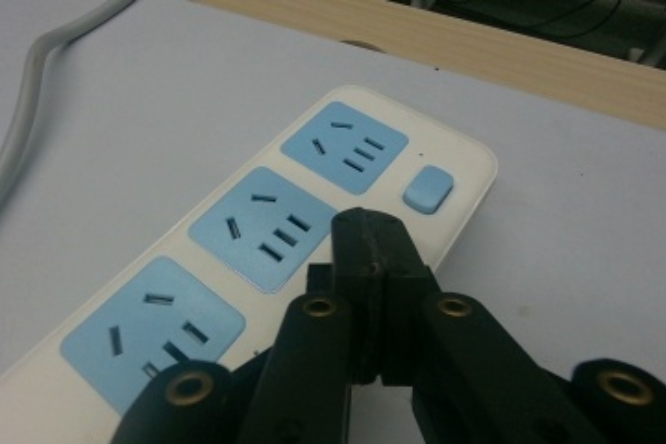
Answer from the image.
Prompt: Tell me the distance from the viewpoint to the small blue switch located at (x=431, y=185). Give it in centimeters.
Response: Somewhere near 12.9 centimeters.

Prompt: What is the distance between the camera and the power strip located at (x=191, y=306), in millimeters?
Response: Looks like 106 millimeters.

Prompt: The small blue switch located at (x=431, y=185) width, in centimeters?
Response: I'd estimate 1.1 centimeters.

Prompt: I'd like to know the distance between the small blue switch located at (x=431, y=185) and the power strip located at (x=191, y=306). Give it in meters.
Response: I get 0.081 meters.

